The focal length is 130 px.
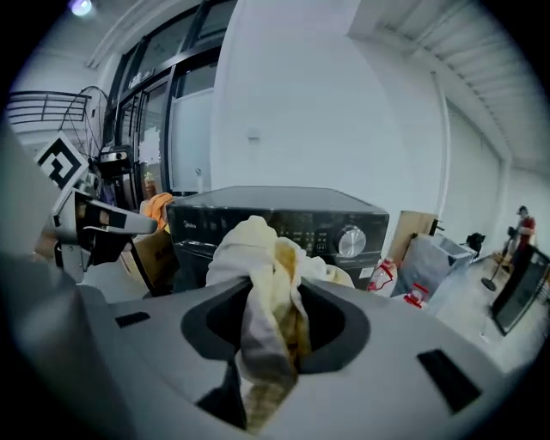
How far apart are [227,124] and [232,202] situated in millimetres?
952

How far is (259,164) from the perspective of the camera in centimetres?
95.1

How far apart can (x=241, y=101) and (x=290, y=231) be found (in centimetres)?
112.4

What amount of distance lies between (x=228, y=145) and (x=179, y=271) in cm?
129.4

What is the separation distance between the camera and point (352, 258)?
10.58 inches

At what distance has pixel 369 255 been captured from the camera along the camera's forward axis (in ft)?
0.874

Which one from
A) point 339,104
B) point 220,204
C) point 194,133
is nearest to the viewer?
point 220,204

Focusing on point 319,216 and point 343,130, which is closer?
point 319,216

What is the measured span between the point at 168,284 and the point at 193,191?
1.078 meters

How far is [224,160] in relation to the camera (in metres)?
0.967

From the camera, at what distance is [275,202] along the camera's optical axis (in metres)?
0.282

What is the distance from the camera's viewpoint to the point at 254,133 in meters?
0.884

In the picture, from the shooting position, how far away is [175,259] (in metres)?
1.090

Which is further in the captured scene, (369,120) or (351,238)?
(369,120)

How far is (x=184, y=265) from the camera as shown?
0.350 metres

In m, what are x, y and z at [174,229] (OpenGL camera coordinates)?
(-0.298, -0.038, -0.316)

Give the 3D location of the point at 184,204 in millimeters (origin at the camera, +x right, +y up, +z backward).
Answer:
(-240, 28, -293)
